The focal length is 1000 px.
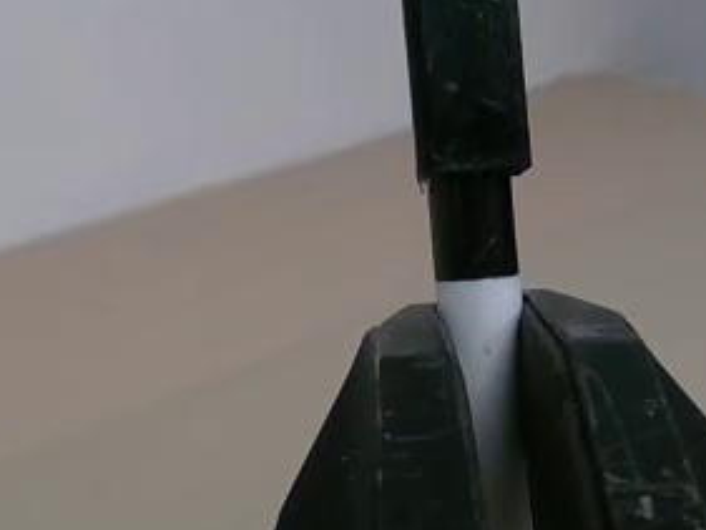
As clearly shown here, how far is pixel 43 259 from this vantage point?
540 mm

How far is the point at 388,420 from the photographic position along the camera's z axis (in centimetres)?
7.4

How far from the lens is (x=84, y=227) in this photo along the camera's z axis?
574 mm

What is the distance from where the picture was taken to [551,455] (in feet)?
0.256

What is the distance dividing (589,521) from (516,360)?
2.9 cm

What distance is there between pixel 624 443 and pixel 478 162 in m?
0.033

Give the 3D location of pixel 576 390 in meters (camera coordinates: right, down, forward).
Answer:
(0.017, 0.010, 0.076)

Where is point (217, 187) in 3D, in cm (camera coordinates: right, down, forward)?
(-8.3, -4.8, 61.5)

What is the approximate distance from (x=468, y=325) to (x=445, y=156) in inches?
0.63

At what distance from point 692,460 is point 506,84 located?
0.040 meters

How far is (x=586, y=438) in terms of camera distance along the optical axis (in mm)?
71

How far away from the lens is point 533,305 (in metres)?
0.095

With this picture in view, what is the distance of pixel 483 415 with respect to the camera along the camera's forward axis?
9.2 cm

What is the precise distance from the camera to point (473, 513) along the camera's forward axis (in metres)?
0.066

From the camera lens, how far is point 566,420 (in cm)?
7.5

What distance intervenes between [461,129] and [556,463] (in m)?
0.033

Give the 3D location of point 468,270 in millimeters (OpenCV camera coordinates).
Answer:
(11, 0, 94)
